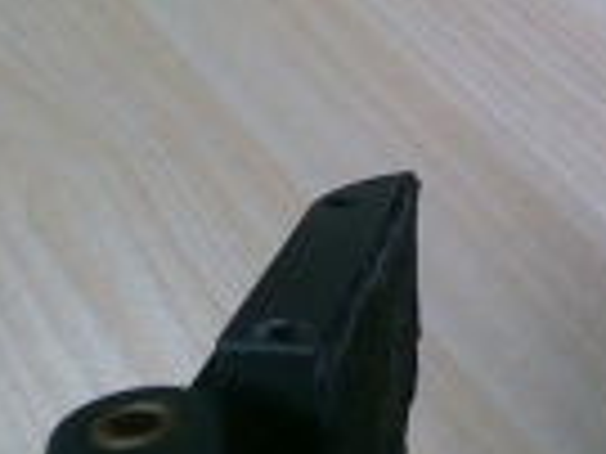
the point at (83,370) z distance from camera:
18 cm
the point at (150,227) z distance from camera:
18 cm
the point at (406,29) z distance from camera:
18 cm
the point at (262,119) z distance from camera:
18 cm
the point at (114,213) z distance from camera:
19 cm
